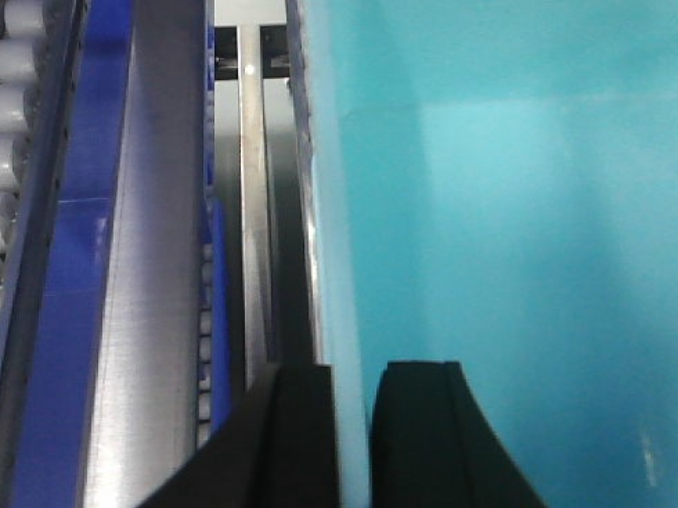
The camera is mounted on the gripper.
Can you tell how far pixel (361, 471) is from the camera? 8.7 centimetres.
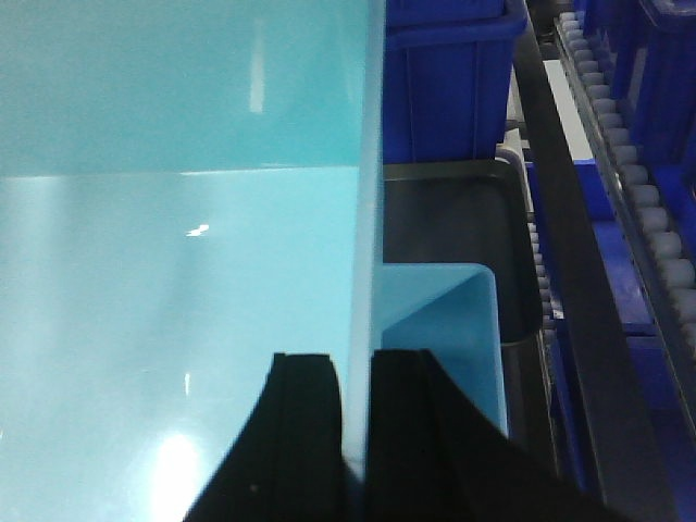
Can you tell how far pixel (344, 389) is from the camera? 9.9 centimetres.
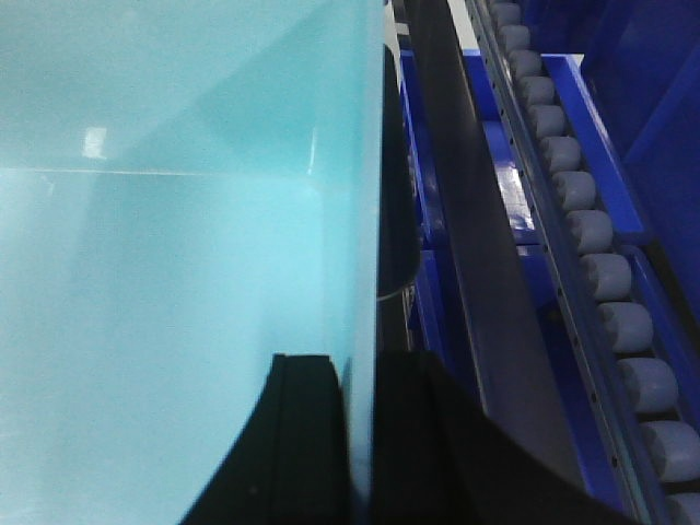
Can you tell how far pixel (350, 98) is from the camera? 19.4 centimetres.
